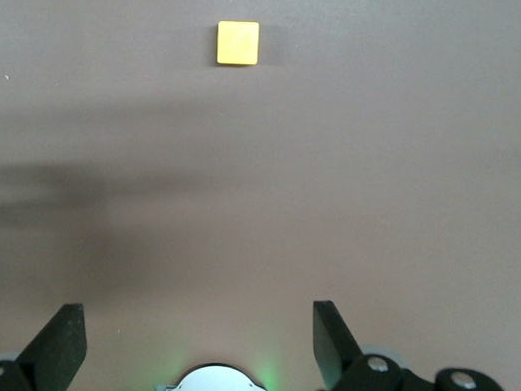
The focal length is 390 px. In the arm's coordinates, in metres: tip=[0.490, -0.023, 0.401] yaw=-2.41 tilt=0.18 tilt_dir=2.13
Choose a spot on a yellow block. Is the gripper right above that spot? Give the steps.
Yellow block: pixel (236, 35)
Where the gripper would land: (222, 126)
Gap right in the picture ≈ 0.020 m
Gap up in the picture ≈ 0.121 m
Picture right, in the arm's axes = (cos(yaw), sin(yaw)) = (cos(-2.41), sin(-2.41)) = (-0.744, -0.668)
Picture up, in the arm's axes = (-sin(yaw), cos(yaw)) = (0.668, -0.744)
Move = gap right * picture right + gap up * picture up = 0.020 * (-0.744, -0.668) + 0.121 * (0.668, -0.744) = (0.066, -0.103) m
New position = tip + move = (0.490, -0.023) + (0.066, -0.103) = (0.556, -0.126) m
Distance to move = sqrt(0.066^2 + (-0.103)^2) = 0.122 m
Lined up (within 0.02 m)? 0.122 >= 0.02, so no
